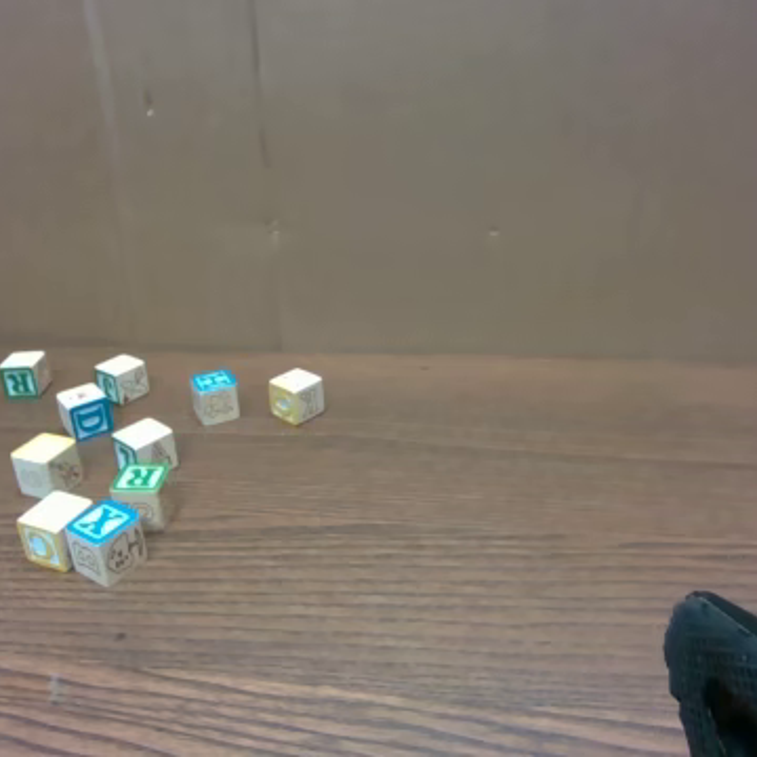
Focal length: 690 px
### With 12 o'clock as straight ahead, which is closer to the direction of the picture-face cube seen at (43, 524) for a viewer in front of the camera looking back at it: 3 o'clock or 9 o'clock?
3 o'clock

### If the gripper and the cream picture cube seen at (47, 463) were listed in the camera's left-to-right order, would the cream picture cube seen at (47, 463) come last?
no

